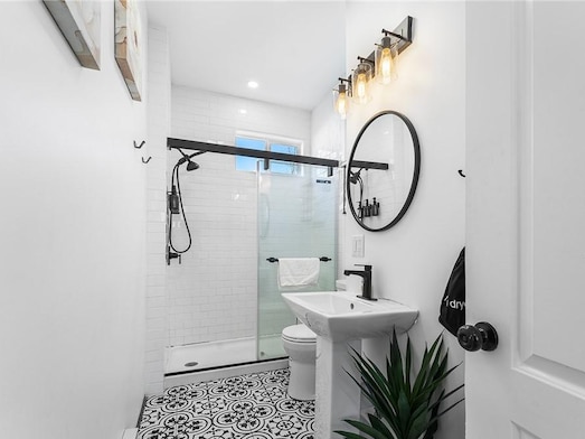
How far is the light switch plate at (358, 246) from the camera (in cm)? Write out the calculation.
Endpoints: (358, 234), (358, 258)
Physical size: about 14.9 cm
Size in the image = 258 - 234 = 24 px
Focal length: about 320 px
Distance from the camera = focal length * physical size / size in the image = 320 * 14.9 / 24 = 198.7 cm
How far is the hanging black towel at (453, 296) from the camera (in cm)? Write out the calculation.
Endpoints: (456, 259), (456, 336)
Physical size: about 28.5 cm
Size in the image = 336 - 259 = 77 px
Distance from the camera = focal length * physical size / size in the image = 320 * 28.5 / 77 = 118.4 cm
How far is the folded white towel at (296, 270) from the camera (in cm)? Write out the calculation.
Endpoints: (277, 272), (319, 272)
Physical size: about 37.4 cm
Size in the image = 319 - 277 = 42 px
Distance from the camera = focal length * physical size / size in the image = 320 * 37.4 / 42 = 285.0 cm
